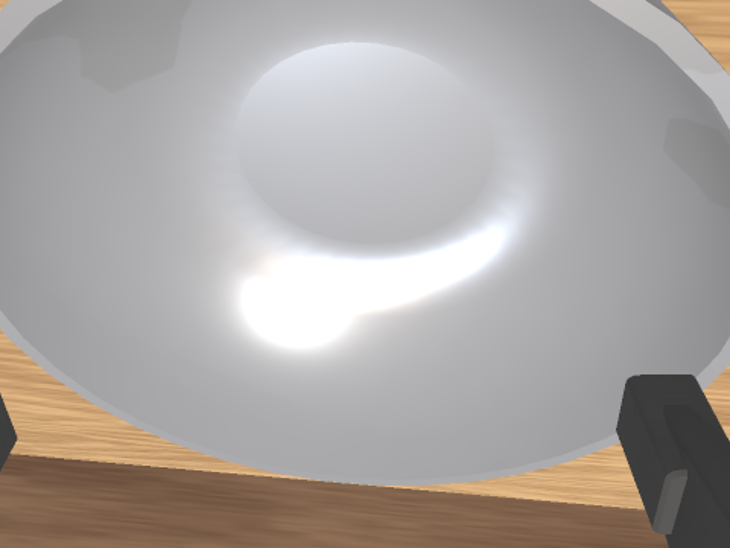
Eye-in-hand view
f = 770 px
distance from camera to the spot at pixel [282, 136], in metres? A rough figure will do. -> 0.14
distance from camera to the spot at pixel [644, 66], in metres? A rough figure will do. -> 0.11
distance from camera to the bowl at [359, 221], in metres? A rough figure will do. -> 0.16
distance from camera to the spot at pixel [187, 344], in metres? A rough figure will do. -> 0.16
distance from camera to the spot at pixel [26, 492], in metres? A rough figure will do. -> 0.64
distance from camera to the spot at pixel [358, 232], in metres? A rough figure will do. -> 0.16
